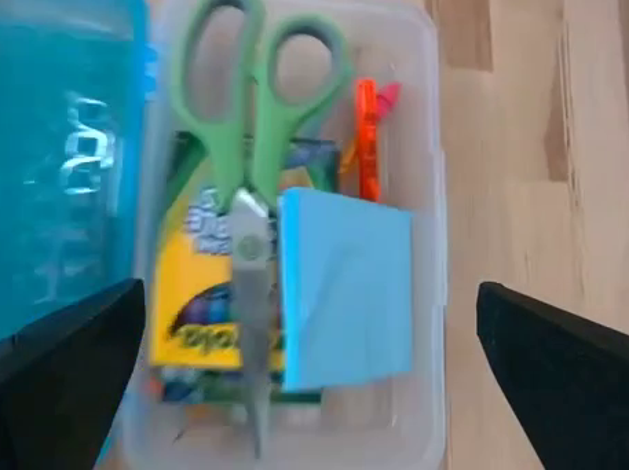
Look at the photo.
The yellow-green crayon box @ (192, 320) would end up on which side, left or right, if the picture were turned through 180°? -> right
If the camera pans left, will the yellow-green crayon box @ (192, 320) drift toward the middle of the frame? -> yes
